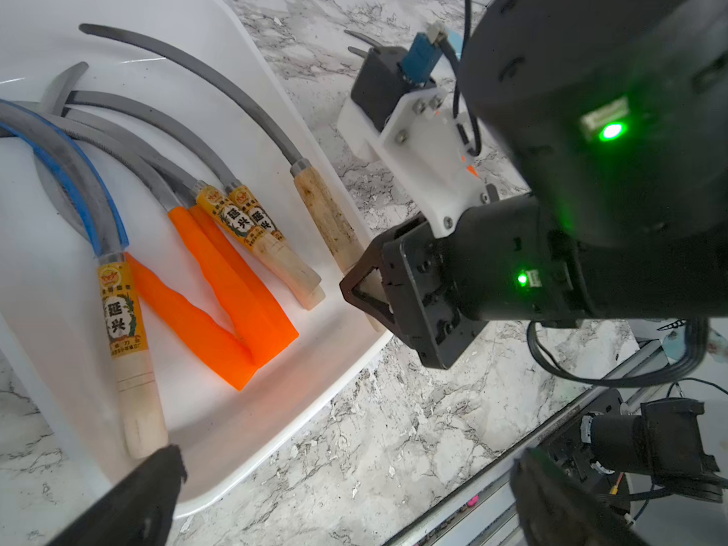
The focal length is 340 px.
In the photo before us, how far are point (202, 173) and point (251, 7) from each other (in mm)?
246

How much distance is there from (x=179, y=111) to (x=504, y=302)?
0.341 metres

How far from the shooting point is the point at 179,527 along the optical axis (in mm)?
238

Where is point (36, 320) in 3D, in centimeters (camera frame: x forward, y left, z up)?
(22.5, 23.4, -3.2)

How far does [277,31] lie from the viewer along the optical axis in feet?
1.395

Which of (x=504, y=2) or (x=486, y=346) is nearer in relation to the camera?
(x=504, y=2)

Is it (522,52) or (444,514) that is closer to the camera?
(522,52)

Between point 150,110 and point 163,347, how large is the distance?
20.7cm

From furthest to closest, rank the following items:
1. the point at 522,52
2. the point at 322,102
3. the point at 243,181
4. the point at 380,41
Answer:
the point at 380,41
the point at 322,102
the point at 243,181
the point at 522,52

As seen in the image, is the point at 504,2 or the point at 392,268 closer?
the point at 504,2

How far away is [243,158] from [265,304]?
15.6cm

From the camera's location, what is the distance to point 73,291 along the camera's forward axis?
241mm

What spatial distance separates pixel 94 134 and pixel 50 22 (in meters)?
0.081

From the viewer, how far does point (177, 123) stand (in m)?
0.308

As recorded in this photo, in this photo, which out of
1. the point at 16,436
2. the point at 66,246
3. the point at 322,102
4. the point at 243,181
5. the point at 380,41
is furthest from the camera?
the point at 380,41

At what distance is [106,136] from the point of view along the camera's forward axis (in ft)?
0.904

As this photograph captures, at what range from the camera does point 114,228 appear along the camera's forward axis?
0.815 ft

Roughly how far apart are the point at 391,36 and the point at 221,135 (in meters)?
0.357

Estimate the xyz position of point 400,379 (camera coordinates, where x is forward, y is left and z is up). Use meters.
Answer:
(0.368, -0.038, -0.107)

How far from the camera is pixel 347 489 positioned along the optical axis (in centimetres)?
30.8

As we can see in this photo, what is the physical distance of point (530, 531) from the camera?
7.7cm

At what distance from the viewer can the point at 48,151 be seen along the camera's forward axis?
0.241m

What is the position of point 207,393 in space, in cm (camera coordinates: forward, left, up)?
(26.8, 12.8, -9.2)
